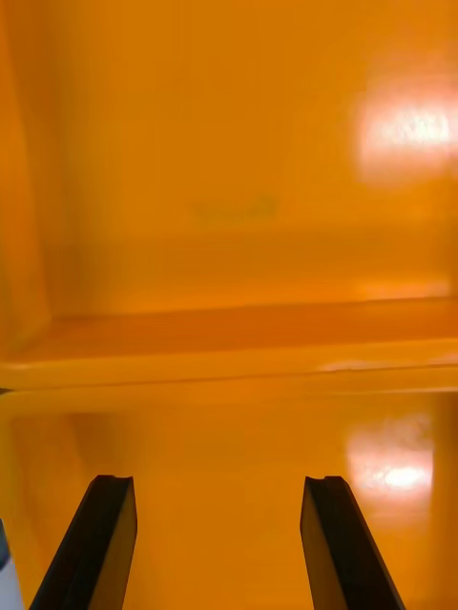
The distance from the camera to the spot at pixel [67, 457] exceeds that to the spot at pixel [142, 86] by 1.9 inches.
For the spot at pixel [139, 202] versus the spot at pixel [258, 454], closer to the camera is the spot at pixel [139, 202].
The spot at pixel [428, 430] has a depth from the camera of 10.9 inches.
Measured from the camera, the spot at pixel [261, 599] is 12.4 inches away.
